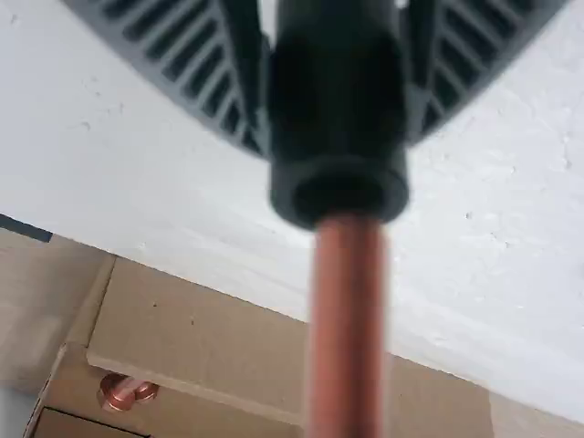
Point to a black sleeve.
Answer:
(338, 109)

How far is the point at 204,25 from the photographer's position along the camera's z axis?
0.05 metres

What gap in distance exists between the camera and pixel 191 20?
52 millimetres
